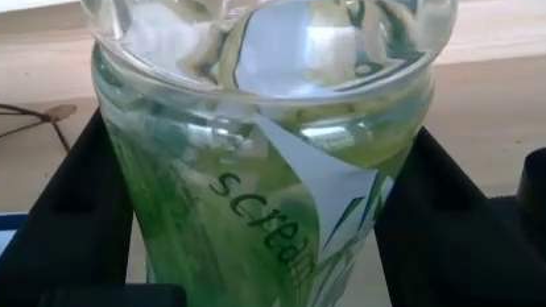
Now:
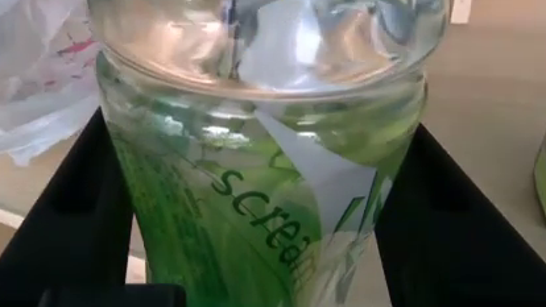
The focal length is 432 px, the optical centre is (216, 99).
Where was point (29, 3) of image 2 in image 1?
out of view
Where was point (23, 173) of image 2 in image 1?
out of view
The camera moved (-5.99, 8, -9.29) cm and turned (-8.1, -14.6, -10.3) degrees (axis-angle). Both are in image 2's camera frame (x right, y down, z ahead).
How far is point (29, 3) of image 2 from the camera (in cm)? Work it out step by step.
Match in image 1: out of view, so can't triangulate
Estimated depth ≈ 53.1 cm
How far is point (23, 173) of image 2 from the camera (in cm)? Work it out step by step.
Match in image 1: out of view, so can't triangulate
Estimated depth ≈ 38.8 cm
